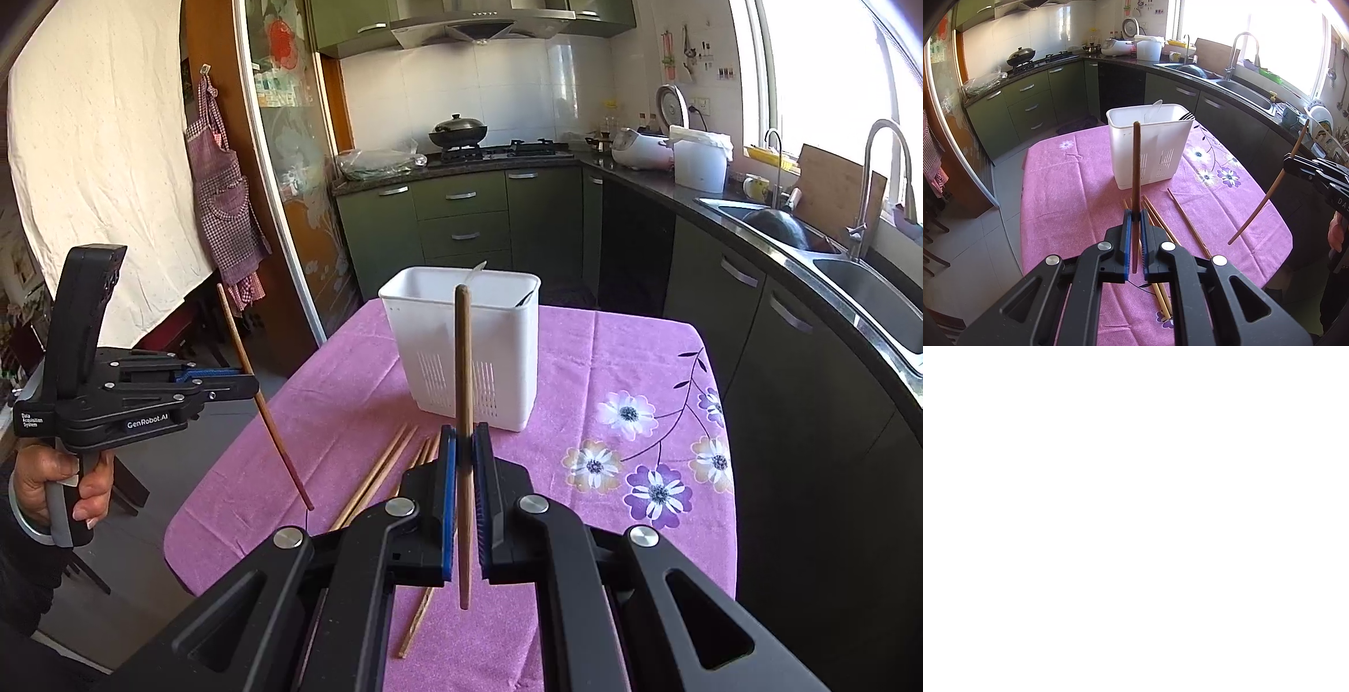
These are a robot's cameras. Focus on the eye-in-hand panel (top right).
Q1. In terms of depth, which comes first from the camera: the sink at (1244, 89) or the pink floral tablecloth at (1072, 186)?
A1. pink floral tablecloth

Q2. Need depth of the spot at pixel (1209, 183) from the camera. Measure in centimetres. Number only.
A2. 37.2

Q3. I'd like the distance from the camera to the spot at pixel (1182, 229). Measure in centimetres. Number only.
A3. 29.4

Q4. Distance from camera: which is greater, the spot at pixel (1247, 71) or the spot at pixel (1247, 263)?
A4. spot at pixel (1247, 71)

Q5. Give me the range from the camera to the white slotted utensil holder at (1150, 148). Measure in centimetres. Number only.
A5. 27.8

